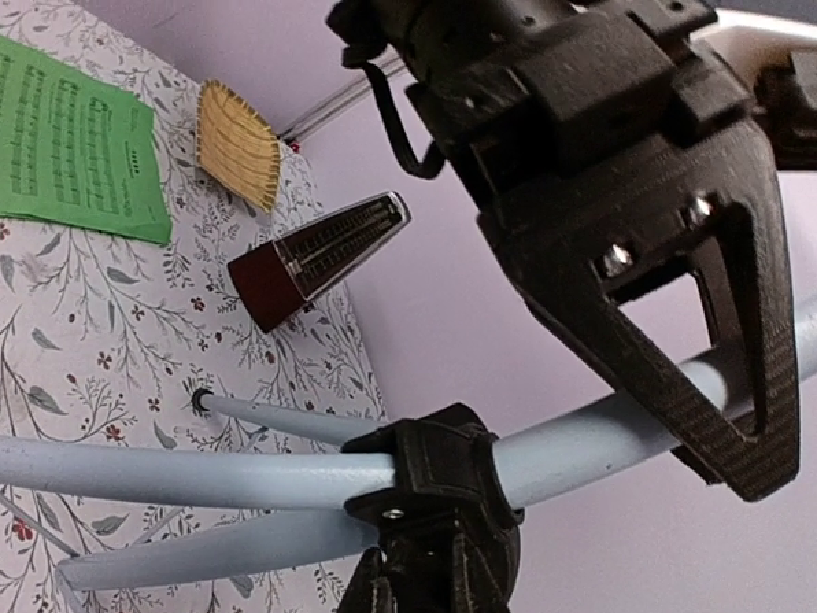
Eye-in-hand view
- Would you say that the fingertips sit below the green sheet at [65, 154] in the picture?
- yes
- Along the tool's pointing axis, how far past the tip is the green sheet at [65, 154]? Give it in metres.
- 0.30 m
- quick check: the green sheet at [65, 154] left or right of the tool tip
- left
